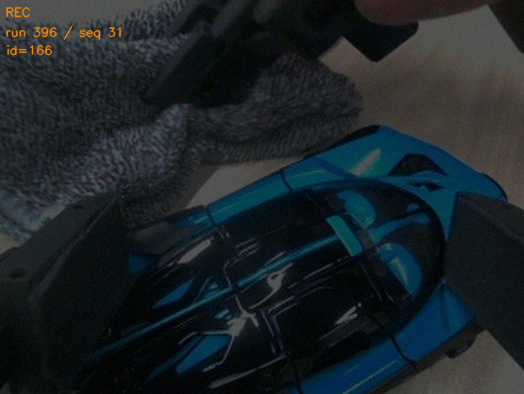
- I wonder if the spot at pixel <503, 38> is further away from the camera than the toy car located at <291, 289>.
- Yes
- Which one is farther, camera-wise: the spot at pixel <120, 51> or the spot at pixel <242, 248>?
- The spot at pixel <120, 51>
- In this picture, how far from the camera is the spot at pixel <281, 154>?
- 15.2 cm
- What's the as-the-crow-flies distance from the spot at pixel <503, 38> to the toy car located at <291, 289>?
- 18.3 cm
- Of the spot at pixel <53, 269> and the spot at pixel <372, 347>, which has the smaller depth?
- The spot at pixel <53, 269>
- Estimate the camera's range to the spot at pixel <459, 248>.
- 8.4 cm
